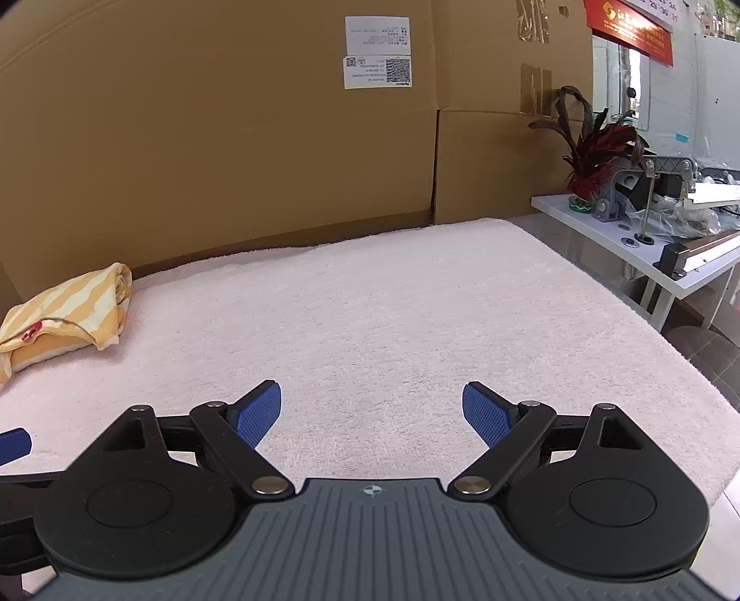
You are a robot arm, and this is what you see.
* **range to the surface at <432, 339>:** 26.0 centimetres.
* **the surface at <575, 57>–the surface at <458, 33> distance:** 23.7 centimetres.
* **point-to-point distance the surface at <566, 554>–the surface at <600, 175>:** 51.6 centimetres.
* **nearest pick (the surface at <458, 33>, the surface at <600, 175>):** The surface at <458, 33>.
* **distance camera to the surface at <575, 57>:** 37.7 centimetres.
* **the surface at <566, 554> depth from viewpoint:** 3.5 centimetres.
